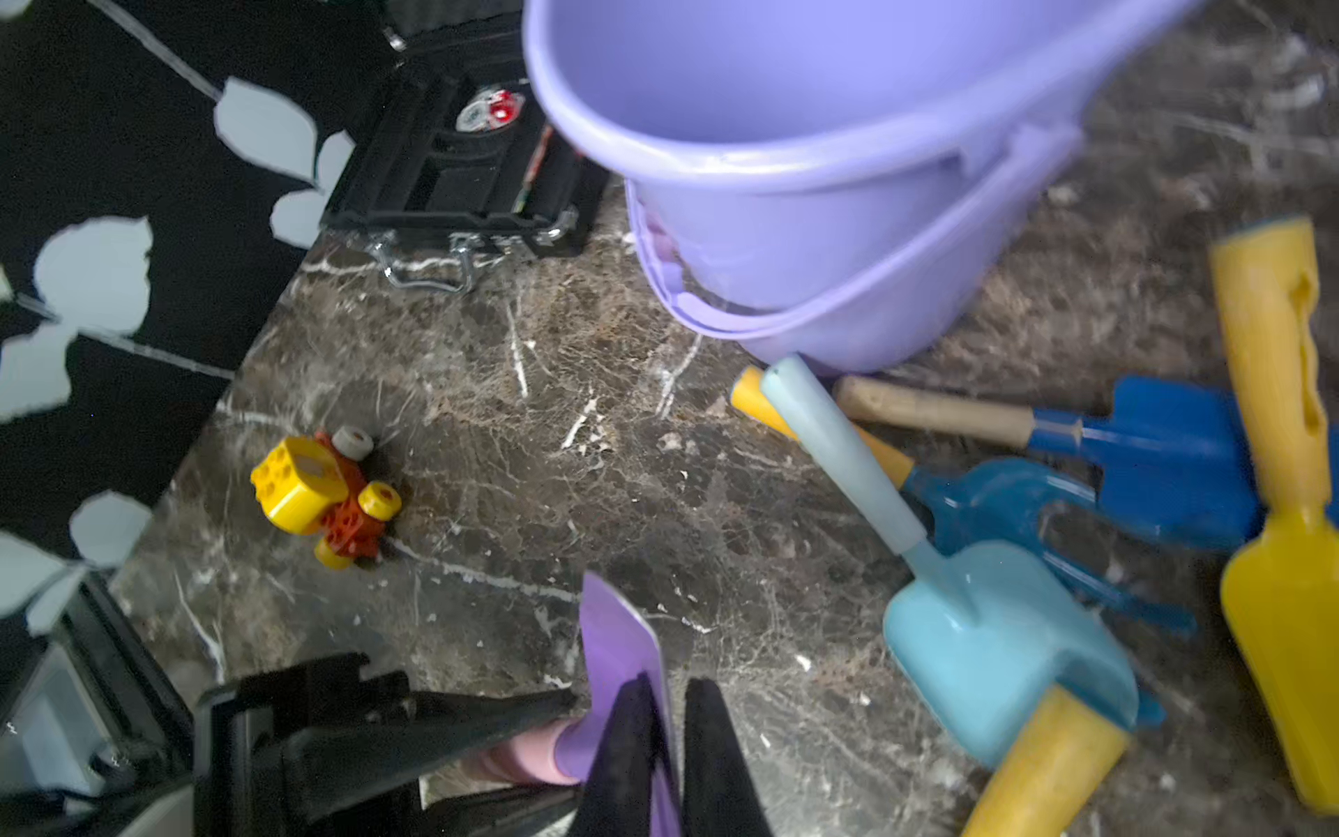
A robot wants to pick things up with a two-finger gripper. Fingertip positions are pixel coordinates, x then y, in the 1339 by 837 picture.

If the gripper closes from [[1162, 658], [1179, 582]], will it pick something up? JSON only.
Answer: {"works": true}

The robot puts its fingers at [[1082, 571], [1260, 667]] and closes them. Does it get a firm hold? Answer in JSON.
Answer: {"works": true}

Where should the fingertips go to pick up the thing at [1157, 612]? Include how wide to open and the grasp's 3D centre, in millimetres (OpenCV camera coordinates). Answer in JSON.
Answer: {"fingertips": [[1159, 654], [1170, 580]], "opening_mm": 29, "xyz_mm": [211, 73, 197]}

